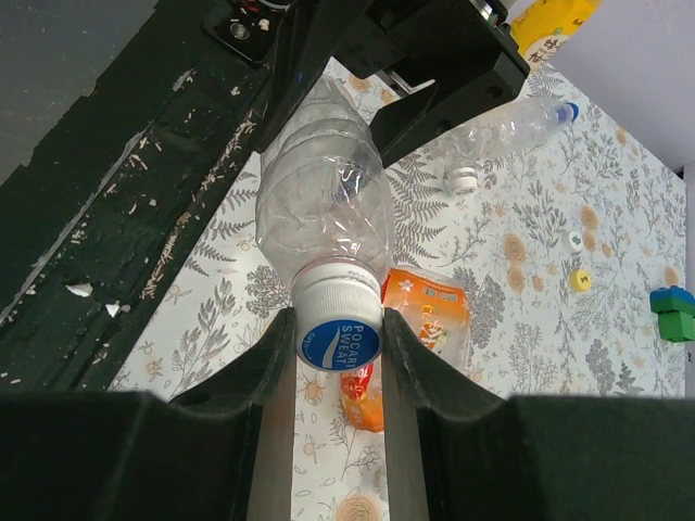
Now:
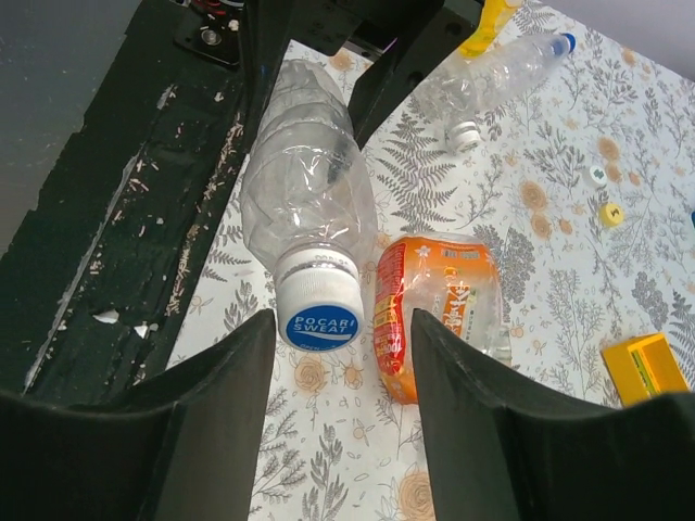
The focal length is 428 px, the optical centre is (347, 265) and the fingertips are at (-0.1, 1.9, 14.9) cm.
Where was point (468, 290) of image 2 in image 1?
[440, 330]
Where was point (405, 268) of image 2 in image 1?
[386, 298]
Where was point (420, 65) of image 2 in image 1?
[452, 116]
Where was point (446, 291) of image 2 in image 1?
[420, 327]
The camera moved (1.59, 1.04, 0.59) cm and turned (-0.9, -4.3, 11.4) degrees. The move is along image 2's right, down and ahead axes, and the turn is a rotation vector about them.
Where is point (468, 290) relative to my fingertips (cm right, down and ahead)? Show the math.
In image 1: (440, 330)
Lens distortion: small
With the camera's turn undone = (440, 330) rotated by (0.9, 4.3, -11.4) degrees = (484, 301)
Parallax in x = 484 - 468 = 16 px
Pixels from centre = 484 - 347 = 137 px
Depth = (focal length · move right - pixels from centre · move ahead) / parallax = (428 · 1.59 - 137 · 0.59) / 16 = (680.52 - 80.83) / 16 = 599.69 / 16 = 37.5 cm
Right of the camera = (x - centre x) · depth / focal length = (468 - 347) · 37.5 / 428 = 10.6 cm
Down from the camera = (y - centre y) · depth / focal length = (290 - 265) · 37.5 / 428 = 2.2 cm
Offset = (right, down, depth) - fingertips = (10.6, 2.2, 37.5) - (-0.1, 1.9, 14.9) = (10.7, 0.3, 22.6) cm
Would the fingertips close on that exact spot? no
